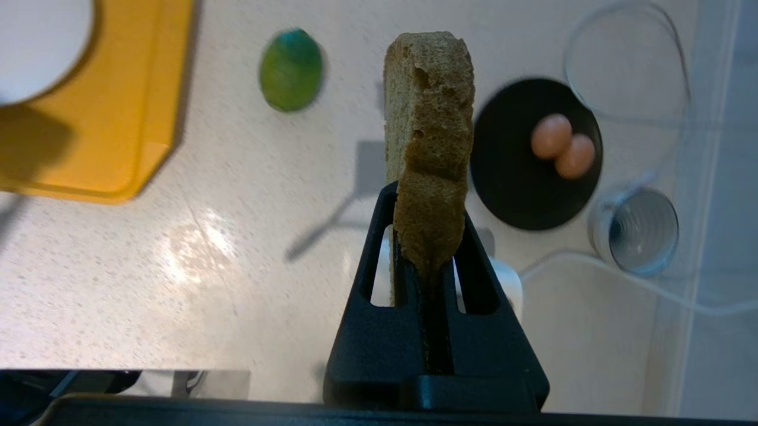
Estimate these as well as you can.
[request] Is the width of the lime at pixel <291, 64> above 1 inch? (Y/N)
[reply] Y
[request] Could you figure out which of the egg at pixel <551, 135> and the lime at pixel <291, 64> is farther away?
[reply] the egg
